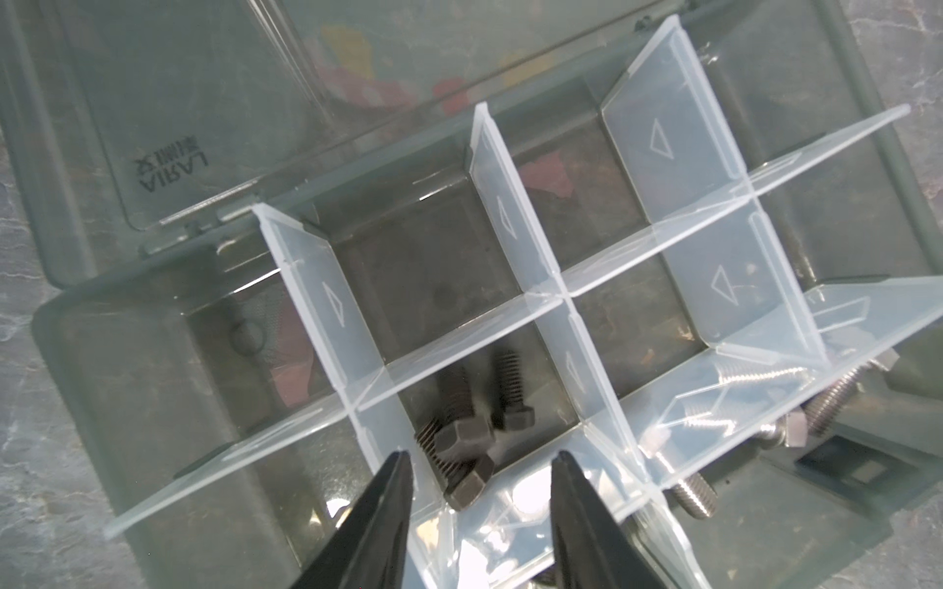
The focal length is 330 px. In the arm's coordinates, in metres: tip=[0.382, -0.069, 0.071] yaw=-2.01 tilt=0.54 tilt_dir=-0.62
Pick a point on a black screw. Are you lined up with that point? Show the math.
Black screw: at (466, 436)
Spot straight below the gripper: (464, 426)
Error right in the picture ≈ 0.002 m
Error up in the picture ≈ -0.004 m
Picture right, in the arm's axes = (cos(yaw), sin(yaw)) = (cos(-2.01), sin(-2.01)) = (-0.425, -0.905)
Picture up, in the arm's axes = (-sin(yaw), cos(yaw)) = (0.905, -0.425)
Move = error right × picture right + error up × picture up = 0.002 × (-0.425, -0.905) + (-0.004) × (0.905, -0.425) = (-0.004, 0.000) m
Goal = tip + move = (0.382, -0.069) + (-0.004, 0.000) = (0.378, -0.069) m
Length of the move = √((-0.004)² + 0.000²) = 0.004 m
Lined up (within 0.02 m)? 0.004 < 0.02, so yes
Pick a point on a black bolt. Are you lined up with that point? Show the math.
Black bolt: at (515, 415)
Spot straight below the gripper: (464, 426)
Error right in the picture ≈ 0.022 m
Error up in the picture ≈ 0.003 m
Picture right, in the arm's axes = (cos(yaw), sin(yaw)) = (cos(-2.01), sin(-2.01)) = (-0.425, -0.905)
Picture up, in the arm's axes = (-sin(yaw), cos(yaw)) = (0.905, -0.425)
Move = error right × picture right + error up × picture up = 0.022 × (-0.425, -0.905) + 0.003 × (0.905, -0.425) = (-0.007, -0.021) m
Goal = tip + move = (0.382, -0.069) + (-0.007, -0.021) = (0.375, -0.090) m
Length of the move = √((-0.007)² + (-0.021)²) = 0.022 m
Lined up (within 0.02 m)? 0.022 ≥ 0.02, so no
